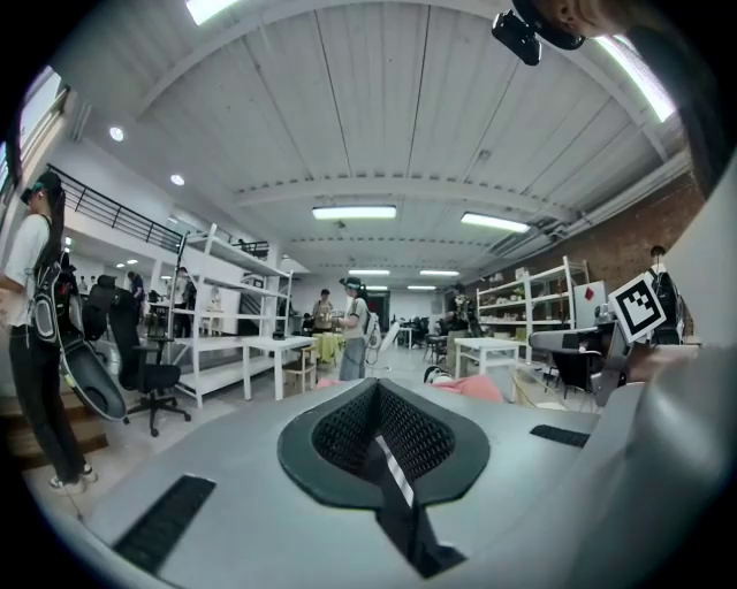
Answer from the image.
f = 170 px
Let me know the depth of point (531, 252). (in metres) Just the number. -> 3.3
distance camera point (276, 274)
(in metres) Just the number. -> 3.0
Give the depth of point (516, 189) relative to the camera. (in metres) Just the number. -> 1.8
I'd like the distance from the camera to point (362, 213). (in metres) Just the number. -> 2.2
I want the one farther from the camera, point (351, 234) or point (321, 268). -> point (321, 268)
